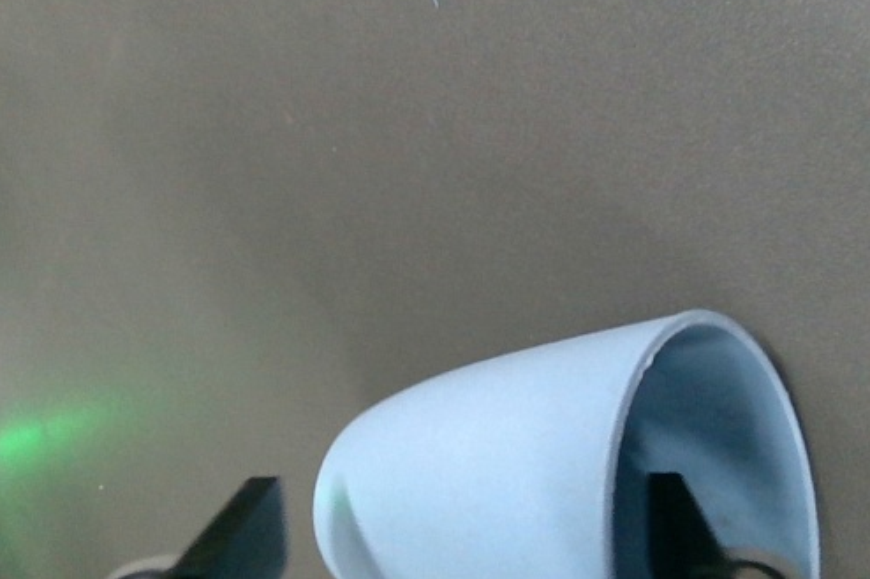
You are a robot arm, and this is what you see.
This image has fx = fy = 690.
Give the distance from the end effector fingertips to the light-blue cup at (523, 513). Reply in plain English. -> Straight-line range from the fingertips to the light-blue cup at (523, 513): 50 mm.
